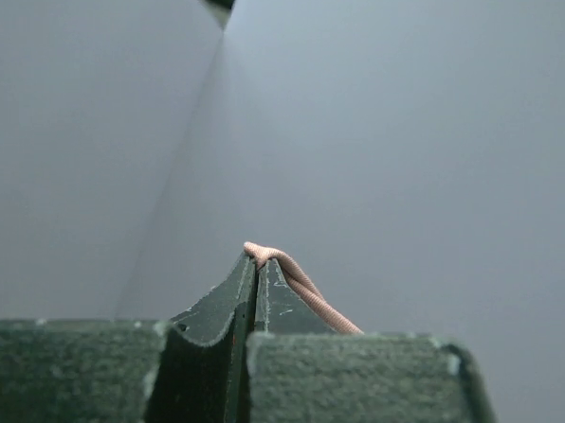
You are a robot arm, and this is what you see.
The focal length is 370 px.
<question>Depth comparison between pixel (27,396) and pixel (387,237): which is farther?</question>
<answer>pixel (387,237)</answer>
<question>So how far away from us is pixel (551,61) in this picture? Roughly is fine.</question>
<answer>roughly 45 centimeters</answer>
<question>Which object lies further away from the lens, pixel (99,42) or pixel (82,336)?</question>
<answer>pixel (99,42)</answer>
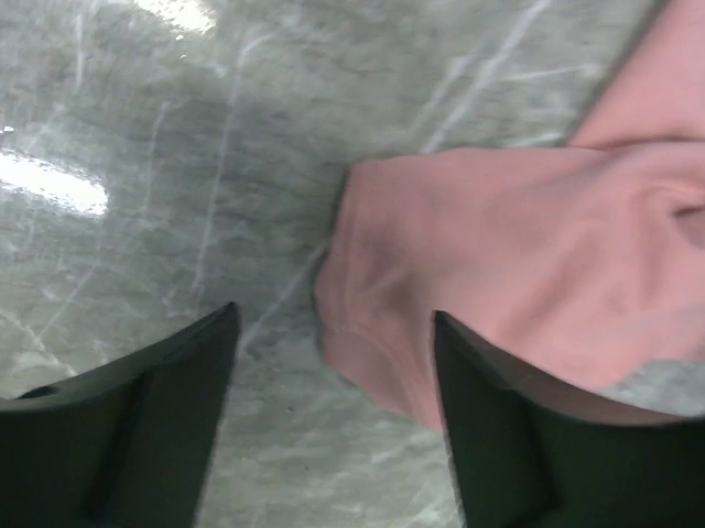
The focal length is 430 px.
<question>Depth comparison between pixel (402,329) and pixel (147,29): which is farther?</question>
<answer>pixel (402,329)</answer>
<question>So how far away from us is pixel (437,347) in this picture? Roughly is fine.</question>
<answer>roughly 14 centimeters</answer>
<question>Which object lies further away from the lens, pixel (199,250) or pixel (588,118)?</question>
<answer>pixel (588,118)</answer>
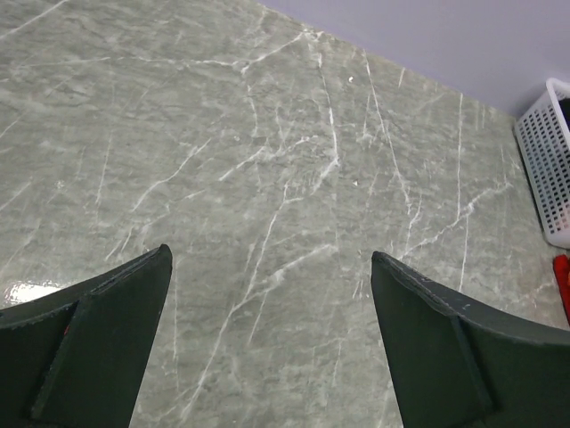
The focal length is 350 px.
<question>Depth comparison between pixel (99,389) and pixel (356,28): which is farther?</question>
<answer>pixel (356,28)</answer>
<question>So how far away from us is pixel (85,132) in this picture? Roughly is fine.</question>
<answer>roughly 37 centimeters</answer>
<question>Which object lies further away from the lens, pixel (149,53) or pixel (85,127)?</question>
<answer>pixel (149,53)</answer>
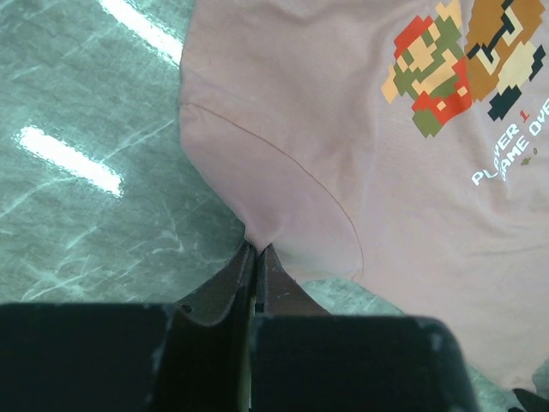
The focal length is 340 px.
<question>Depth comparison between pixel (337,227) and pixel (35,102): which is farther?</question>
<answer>pixel (337,227)</answer>
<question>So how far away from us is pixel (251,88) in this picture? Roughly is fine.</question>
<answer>roughly 25 centimeters</answer>
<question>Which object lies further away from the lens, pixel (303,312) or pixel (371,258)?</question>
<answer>pixel (371,258)</answer>
